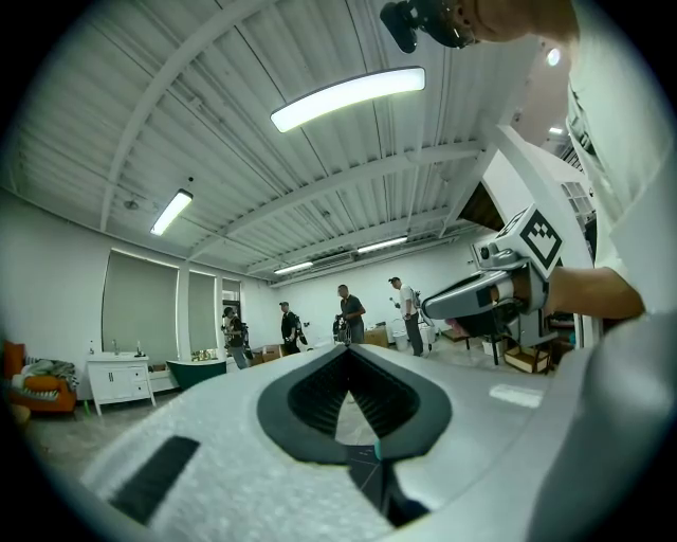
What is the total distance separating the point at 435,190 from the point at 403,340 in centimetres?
347.7

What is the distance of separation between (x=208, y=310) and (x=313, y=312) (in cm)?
303.5

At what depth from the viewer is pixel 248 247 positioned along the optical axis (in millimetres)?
2960

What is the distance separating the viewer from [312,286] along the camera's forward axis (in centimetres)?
526.3

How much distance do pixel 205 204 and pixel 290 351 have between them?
3594 millimetres

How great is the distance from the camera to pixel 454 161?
1851 millimetres

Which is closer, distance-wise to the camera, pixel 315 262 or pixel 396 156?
pixel 396 156

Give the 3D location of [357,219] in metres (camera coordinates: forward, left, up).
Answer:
(3.142, -0.303, 0.999)

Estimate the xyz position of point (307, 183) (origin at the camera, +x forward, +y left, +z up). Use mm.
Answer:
(2022, 478, 1177)

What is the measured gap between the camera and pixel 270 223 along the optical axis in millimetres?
2702

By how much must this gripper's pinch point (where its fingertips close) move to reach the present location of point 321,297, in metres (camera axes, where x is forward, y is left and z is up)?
(5.009, 0.691, -0.894)

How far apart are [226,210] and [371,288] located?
4.078m

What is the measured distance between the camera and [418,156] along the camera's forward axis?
1548 mm

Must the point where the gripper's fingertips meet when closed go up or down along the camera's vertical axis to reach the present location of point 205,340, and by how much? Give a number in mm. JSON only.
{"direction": "down", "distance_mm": 1613}

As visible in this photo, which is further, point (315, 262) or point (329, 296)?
point (329, 296)

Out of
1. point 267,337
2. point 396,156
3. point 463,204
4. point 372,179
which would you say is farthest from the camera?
point 267,337

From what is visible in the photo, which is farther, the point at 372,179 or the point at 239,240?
the point at 239,240

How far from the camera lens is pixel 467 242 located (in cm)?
420.8

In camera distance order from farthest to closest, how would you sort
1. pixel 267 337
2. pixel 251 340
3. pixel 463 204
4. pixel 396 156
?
pixel 267 337, pixel 251 340, pixel 463 204, pixel 396 156

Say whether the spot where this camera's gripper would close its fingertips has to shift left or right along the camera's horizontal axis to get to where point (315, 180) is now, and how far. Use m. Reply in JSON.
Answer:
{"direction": "left", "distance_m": 0.366}

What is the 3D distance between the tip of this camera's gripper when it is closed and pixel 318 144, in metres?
1.992

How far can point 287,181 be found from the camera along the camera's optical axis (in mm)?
1909

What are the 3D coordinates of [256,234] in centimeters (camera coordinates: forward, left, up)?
(291.3, 169.6, 68.5)

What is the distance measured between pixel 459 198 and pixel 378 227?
1.747 m

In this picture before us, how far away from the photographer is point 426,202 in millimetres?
2885

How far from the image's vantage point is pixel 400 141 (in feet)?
5.076

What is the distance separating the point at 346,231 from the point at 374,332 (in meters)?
2.615
